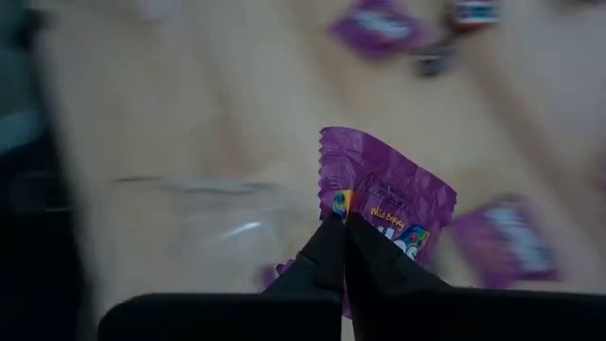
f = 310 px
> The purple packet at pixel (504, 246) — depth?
Roughly 25.9 cm.
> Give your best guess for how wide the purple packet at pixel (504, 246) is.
I'd put it at 6.4 cm.
